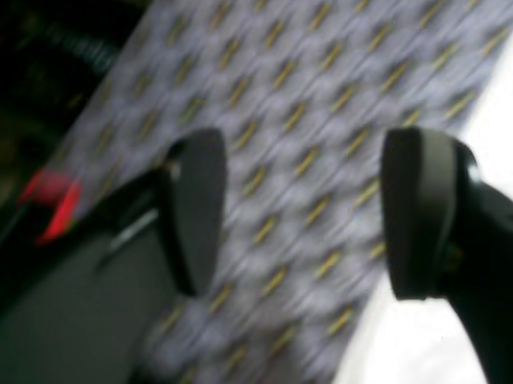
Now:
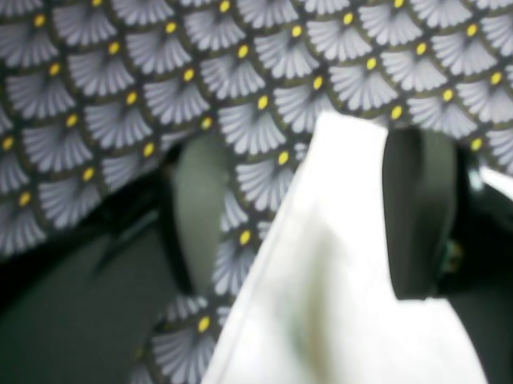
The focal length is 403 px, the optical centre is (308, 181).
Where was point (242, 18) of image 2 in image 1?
out of view
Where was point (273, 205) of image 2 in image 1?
out of view
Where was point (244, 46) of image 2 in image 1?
out of view
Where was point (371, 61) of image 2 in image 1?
out of view
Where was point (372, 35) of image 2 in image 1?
out of view
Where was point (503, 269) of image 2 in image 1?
on the gripper
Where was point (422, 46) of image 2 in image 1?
out of view
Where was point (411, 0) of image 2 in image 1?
out of view
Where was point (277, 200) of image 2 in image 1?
out of view
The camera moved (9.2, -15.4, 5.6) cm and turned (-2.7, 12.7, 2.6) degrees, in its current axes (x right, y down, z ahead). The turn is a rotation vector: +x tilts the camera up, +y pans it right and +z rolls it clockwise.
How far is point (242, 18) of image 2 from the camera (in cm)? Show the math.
In image 1: out of view, so can't triangulate
Estimated depth ≈ 19.8 cm
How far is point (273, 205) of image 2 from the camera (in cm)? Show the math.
In image 1: out of view, so can't triangulate
Estimated depth ≈ 18.1 cm
